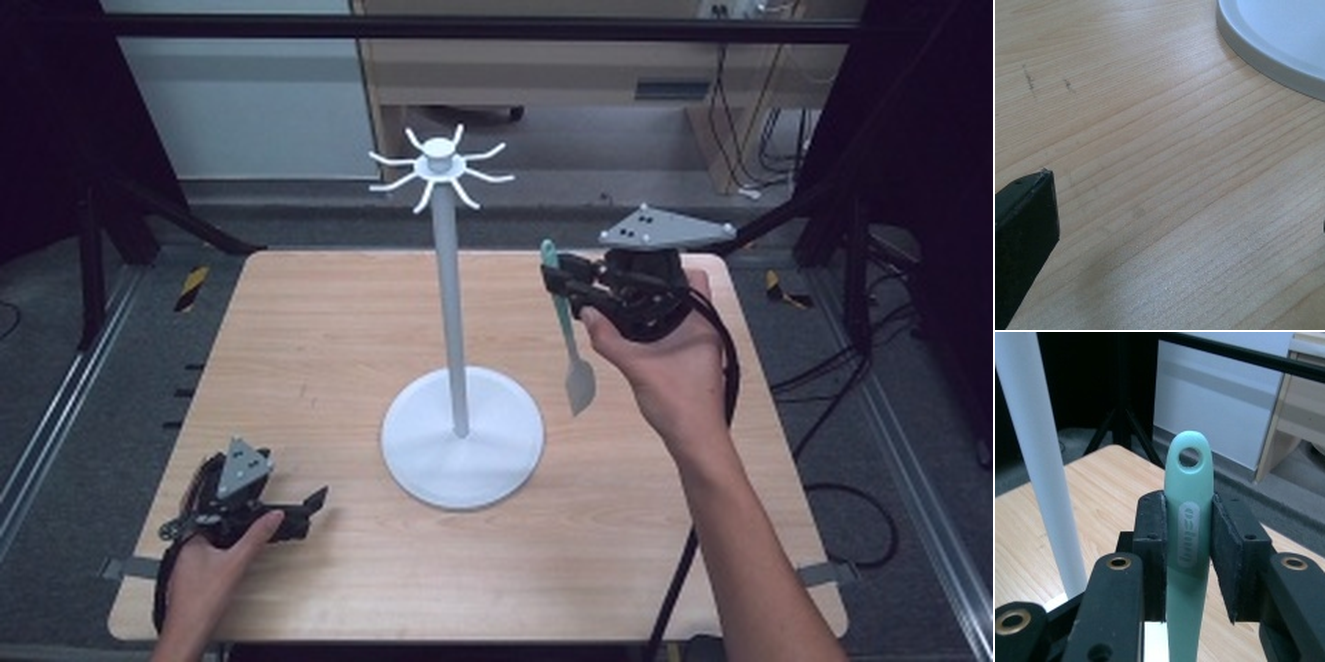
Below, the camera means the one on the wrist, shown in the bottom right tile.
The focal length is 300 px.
i need the depth for the white pole seen at <1039, 461>
[centimeters]
15.1 cm
i need the depth for point <1310, 532>
[centimeters]
134.7 cm
i need the depth for point <1274, 615>
[centimeters]
6.9 cm
i need the depth for point <1023, 415>
[centimeters]
13.5 cm
i need the depth for point <1155, 608>
[centimeters]
8.0 cm
i need the depth for point <1149, 505>
[centimeters]
9.3 cm
Depth reading at point <1156, 503> (centimeters)?
9.5 cm
What's the depth of point <1159, 376> in this frame (centimeters)?
165.5 cm
